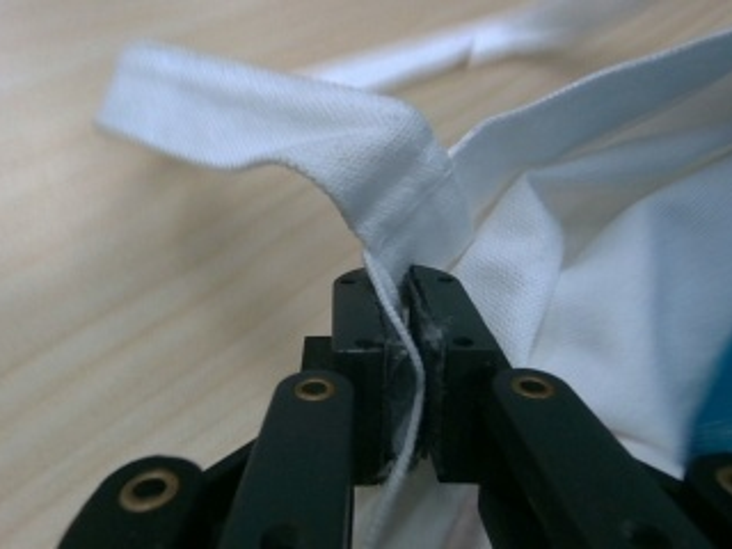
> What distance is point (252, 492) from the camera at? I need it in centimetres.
Maybe 5.3 centimetres.
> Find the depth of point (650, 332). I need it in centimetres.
15.2 centimetres from the camera.
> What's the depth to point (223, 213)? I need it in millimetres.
Maybe 166 millimetres.
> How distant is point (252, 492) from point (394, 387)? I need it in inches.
Somewhere around 1.6 inches.
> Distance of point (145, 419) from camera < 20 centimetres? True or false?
True
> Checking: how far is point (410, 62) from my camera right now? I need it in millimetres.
Roughly 221 millimetres.
